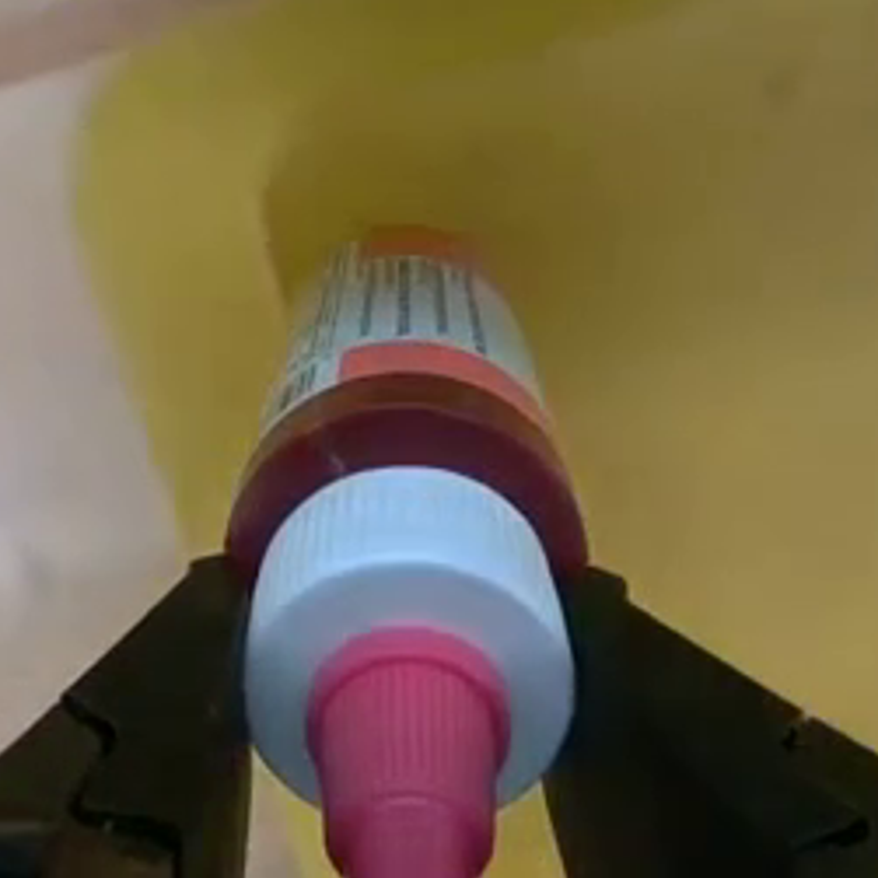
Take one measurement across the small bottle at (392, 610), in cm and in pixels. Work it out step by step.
True span ≈ 2.4 cm
Endpoints: (251, 626), (554, 592)
Span in the image = √((554 - 251)² + (626 - 592)²) = 305 px
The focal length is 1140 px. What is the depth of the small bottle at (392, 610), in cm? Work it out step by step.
Depth = focal length × true span / span in the image = 1140 × 2.4 / 305 = 9.0 cm
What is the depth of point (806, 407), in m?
0.20
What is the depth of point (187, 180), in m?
0.20
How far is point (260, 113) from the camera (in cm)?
19.6
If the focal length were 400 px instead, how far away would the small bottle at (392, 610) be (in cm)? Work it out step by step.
Depth = focal length × true span / span in the image = 400 × 2.4 / 305 = 3.1 cm
